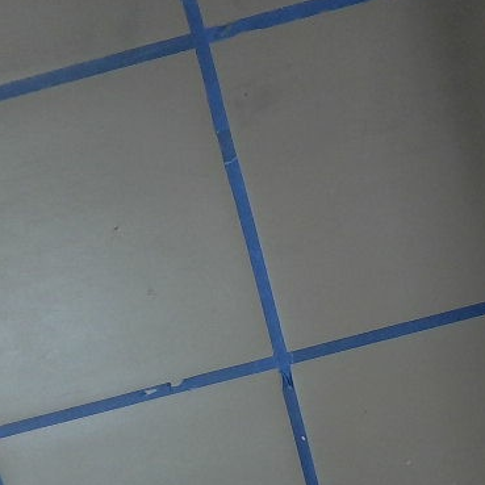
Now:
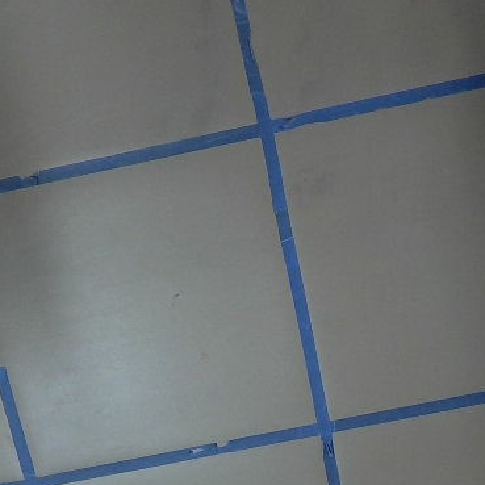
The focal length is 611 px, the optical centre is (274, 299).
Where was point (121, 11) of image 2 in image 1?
out of view
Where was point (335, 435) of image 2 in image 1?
[294, 367]
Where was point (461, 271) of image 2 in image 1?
[417, 187]
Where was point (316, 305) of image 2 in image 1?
[266, 231]
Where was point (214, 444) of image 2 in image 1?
[168, 384]
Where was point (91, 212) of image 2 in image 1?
[14, 141]
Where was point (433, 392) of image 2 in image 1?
[392, 316]
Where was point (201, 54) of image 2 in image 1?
out of view
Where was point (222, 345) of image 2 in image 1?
[169, 279]
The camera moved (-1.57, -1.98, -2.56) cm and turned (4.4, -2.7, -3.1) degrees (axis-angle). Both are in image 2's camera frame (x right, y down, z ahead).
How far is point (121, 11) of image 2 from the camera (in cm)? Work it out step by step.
Match in image 1: out of view, so can't triangulate
Estimated depth ≈ 44.4 cm
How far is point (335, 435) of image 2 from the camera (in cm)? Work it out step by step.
Match in image 1: (294, 367)
Lens distortion: small
With the camera's turn undone = (294, 367) rotated by (-4.4, 2.7, 3.1) degrees = (318, 417)
Disparity in y = 417 - 435 = -18 px
Pixels from centre = 417 - 299 = 118 px
Depth = (focal length · move down - pixels from centre · move ahead) / disparity = (611 · (-1.98) - 118 · (-2.56)) / (-18) = (-1209.78 - (-302.08)) / (-18) = -907.7 / (-18) = 50.4 cm
